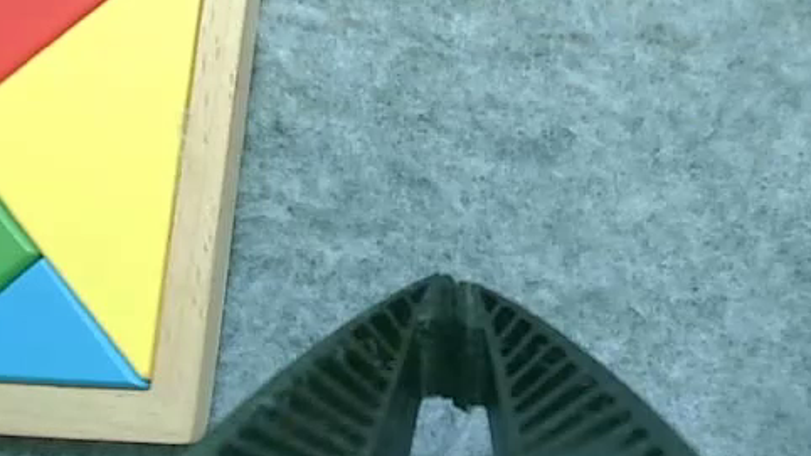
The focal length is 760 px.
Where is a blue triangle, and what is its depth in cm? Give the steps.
Position in the image: (34, 332)
Opposite edges: (46, 382), (51, 266)
Size in pixels = √((51 - 46)² + (382 - 266)²) = 116 px
True size ≈ 2.2 cm
Depth = focal length · true size / size in pixels = 760 · 2.2 / 116 = 14.4 cm
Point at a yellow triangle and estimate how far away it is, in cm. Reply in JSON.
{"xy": [74, 138], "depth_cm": 15.4}
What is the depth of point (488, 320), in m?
0.11
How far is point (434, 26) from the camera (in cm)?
16.8
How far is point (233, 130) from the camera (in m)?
0.16
